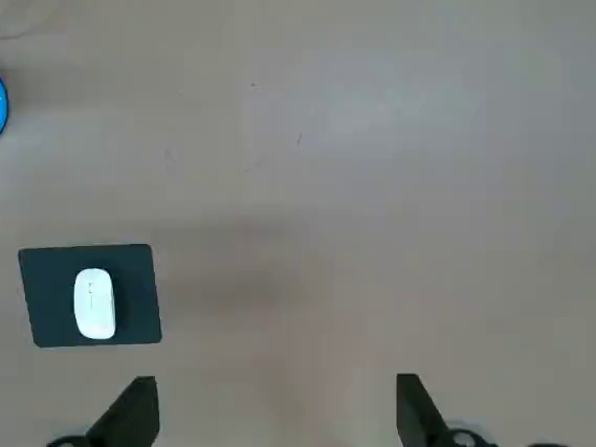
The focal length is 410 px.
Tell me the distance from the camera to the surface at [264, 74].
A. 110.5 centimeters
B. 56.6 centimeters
B. 56.6 centimeters

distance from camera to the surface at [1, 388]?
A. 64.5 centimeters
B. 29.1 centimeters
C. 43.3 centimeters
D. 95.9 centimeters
A. 64.5 centimeters

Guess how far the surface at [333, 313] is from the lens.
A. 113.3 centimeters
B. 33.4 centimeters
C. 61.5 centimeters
C. 61.5 centimeters

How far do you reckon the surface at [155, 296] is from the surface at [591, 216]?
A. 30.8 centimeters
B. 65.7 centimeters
B. 65.7 centimeters

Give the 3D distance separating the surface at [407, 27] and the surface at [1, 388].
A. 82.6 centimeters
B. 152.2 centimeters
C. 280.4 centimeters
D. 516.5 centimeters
A. 82.6 centimeters

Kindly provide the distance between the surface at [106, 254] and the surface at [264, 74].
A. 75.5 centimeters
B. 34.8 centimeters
B. 34.8 centimeters

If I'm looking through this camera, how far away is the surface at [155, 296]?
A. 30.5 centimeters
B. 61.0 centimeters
B. 61.0 centimeters

